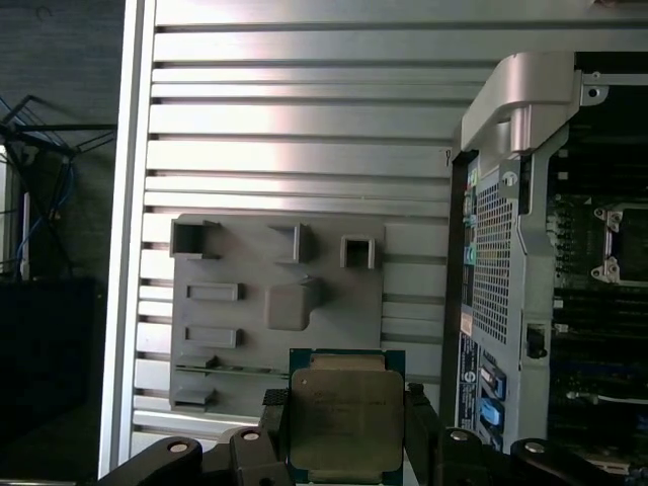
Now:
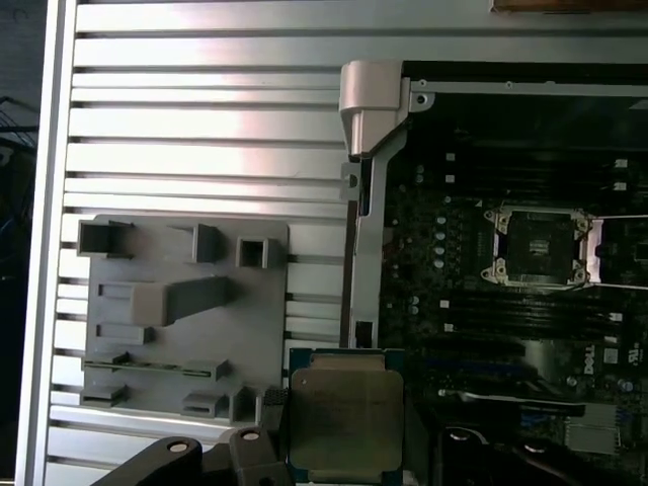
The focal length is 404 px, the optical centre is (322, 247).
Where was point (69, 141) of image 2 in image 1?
[149, 138]
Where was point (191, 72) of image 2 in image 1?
[279, 67]
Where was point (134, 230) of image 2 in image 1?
[220, 230]
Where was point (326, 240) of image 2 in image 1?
[424, 239]
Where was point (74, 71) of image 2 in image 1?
[154, 66]
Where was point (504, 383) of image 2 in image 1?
[631, 385]
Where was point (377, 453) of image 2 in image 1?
moved
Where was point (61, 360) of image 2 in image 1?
[144, 364]
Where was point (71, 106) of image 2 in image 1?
[151, 102]
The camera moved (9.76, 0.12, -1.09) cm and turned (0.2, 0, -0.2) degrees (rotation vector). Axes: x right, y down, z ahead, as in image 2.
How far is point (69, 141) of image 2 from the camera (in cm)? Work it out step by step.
Match in image 1: (149, 138)
Lens distortion: small
With the camera's turn undone = (149, 138) rotated by (-0.2, 0, 0.2) degrees = (150, 139)
Parallax in x = 150 - 69 = 81 px
Pixels from centre = 150 - 322 = -172 px
Depth = (focal length × move right - pixels from centre × move ahead) / parallax = (404 × 9.76 - (-172) × (-1.09)) / 81 = (3943.04 - 187.48) / 81 = 3755.56 / 81 = 46.4 cm
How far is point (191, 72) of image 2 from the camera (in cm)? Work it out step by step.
Match in image 1: (279, 67)
Lens distortion: small
With the camera's turn undone = (279, 67) rotated by (-0.2, 0, 0.2) degrees = (280, 69)
Parallax in x = 280 - 191 = 89 px
Pixels from centre = 280 - 322 = -42 px
Depth = (focal length × move right - pixels from centre × move ahead) / parallax = (404 × 9.76 - (-42) × (-1.09)) / 89 = (3943.04 - 45.78) / 89 = 3897.26 / 89 = 43.8 cm
